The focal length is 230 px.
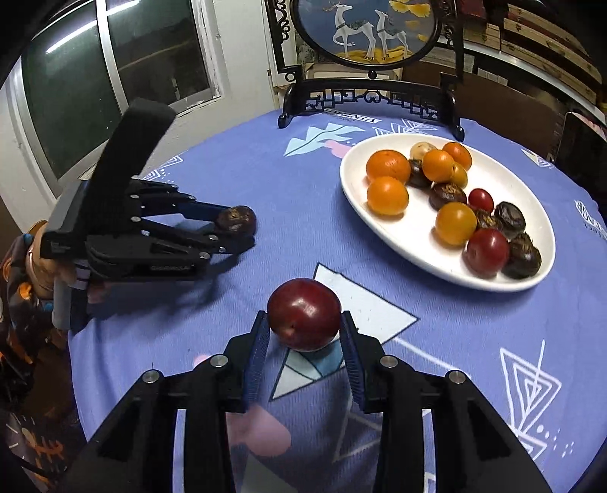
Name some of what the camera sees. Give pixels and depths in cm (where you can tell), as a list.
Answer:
- white oval plate (402, 235)
- window (114, 76)
- black carved stand (368, 99): 40.8 cm
- round dark red fruit (304, 303): 11.3 cm

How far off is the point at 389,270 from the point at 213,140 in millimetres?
443

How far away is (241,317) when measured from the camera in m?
0.166

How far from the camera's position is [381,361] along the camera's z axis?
75 mm

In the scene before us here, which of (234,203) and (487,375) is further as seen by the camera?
(234,203)

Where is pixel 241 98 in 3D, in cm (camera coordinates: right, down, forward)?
(-37.5, -94.7, 111.0)

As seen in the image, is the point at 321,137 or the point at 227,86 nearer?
the point at 321,137

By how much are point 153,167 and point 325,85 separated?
1.032m

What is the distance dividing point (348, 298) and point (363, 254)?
44 millimetres

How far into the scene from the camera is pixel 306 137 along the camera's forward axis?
14.43 inches

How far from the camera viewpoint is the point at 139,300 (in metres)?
0.182

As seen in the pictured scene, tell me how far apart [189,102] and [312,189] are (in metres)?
1.265

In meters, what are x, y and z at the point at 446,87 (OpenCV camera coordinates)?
(0.298, -0.361, 0.325)

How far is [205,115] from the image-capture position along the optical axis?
3.415ft

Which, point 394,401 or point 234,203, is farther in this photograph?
point 234,203

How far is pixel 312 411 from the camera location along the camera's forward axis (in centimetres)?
11.8

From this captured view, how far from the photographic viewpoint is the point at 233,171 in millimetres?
317

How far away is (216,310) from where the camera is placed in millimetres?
171
